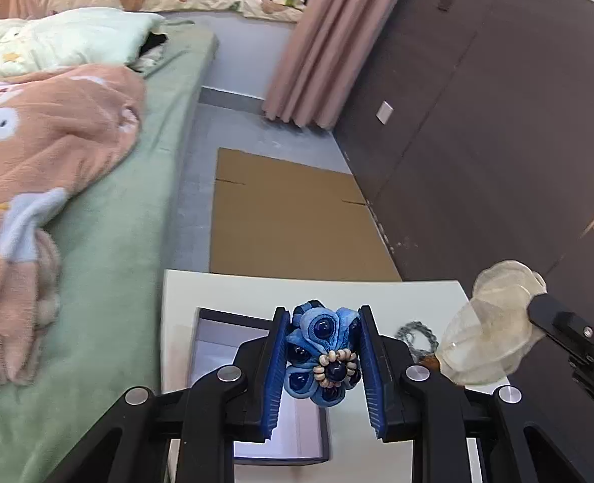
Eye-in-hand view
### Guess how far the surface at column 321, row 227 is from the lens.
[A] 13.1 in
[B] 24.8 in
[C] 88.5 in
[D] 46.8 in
[D]

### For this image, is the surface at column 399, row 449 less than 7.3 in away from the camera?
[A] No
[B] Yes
[A]

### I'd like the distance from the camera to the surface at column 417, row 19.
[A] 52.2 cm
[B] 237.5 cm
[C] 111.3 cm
[C]

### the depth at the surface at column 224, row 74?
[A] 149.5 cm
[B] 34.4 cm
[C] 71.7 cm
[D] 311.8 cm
[A]

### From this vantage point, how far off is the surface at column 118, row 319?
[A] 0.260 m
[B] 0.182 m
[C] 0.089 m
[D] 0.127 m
[A]

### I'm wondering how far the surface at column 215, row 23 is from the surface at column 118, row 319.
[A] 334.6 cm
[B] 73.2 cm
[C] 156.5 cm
[C]

